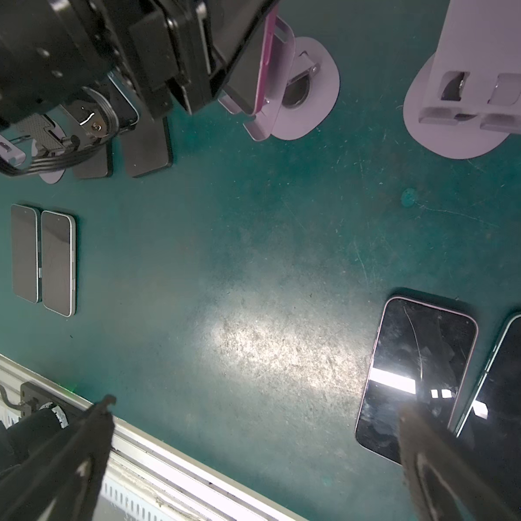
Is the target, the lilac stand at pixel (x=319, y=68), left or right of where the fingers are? Right
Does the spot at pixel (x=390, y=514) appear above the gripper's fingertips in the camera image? No
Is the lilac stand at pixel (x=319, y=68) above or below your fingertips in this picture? Above
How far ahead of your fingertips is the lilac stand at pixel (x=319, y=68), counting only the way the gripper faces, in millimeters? 252 millimeters
